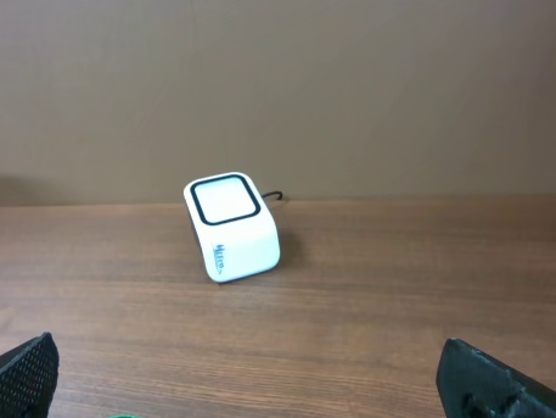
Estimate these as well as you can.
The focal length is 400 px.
Which is nearest the camera out of the point at x=504, y=295 and the point at x=279, y=122?
the point at x=504, y=295
Of the two, the point at x=91, y=235 and the point at x=207, y=288, which is closest to the camera?
the point at x=207, y=288
Compare the depth of the point at x=20, y=256 and the point at x=554, y=323. Which is farther?
the point at x=20, y=256
How far back from the lens is the point at x=348, y=88?
roughly 0.553 m
Please compute the straight-line distance between the point at x=207, y=288 and the point at x=504, y=295.
roughly 0.300 m
